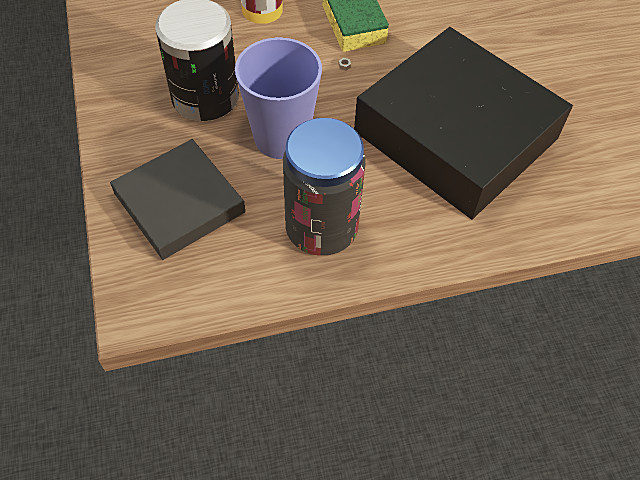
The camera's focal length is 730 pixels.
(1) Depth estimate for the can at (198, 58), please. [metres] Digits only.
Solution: 0.705
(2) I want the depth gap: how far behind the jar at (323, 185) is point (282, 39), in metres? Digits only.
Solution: 0.109
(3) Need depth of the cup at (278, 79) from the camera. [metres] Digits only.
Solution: 0.748
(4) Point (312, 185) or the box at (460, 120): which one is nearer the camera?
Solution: point (312, 185)
